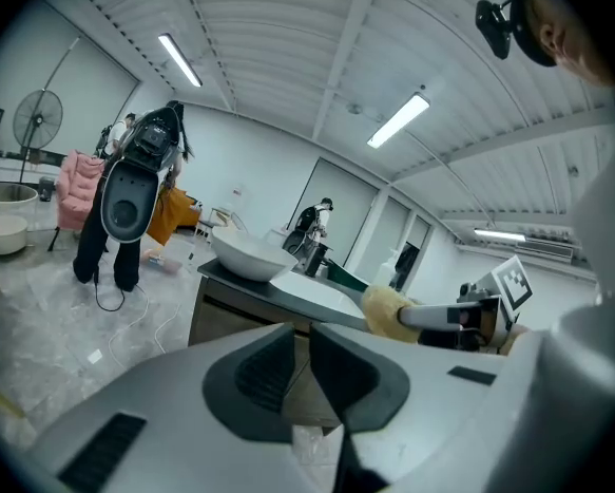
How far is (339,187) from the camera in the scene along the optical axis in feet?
10.95

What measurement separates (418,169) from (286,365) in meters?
3.40

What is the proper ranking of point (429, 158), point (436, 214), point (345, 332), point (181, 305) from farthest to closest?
point (436, 214) > point (429, 158) > point (181, 305) > point (345, 332)

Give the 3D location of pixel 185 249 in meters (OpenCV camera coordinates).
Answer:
(-1.373, 0.036, 1.512)

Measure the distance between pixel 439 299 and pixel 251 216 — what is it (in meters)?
5.71

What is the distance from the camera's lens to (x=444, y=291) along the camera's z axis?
4.01m

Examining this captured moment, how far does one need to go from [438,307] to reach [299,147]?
142.51 inches

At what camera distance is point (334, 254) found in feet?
11.60

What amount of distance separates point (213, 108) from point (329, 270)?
4.42 metres

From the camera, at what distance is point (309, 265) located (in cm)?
85.4

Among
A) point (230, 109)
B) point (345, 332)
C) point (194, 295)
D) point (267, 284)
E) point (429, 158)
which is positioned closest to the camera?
point (345, 332)

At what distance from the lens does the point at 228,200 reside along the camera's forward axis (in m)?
2.82

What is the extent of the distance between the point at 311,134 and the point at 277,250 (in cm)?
321.1

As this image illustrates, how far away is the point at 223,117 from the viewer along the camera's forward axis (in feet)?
8.74

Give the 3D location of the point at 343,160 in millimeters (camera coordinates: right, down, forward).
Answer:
(800, -1875, 3229)

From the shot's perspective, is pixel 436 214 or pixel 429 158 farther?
pixel 436 214

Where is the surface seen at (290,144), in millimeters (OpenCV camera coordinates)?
(-335, -2156, 2998)

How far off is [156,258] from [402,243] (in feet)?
14.69

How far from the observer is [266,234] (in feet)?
10.33

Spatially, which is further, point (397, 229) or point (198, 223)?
point (397, 229)

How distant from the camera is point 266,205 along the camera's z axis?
309.1 centimetres

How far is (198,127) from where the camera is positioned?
258.8cm

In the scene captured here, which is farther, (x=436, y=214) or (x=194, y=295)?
(x=436, y=214)
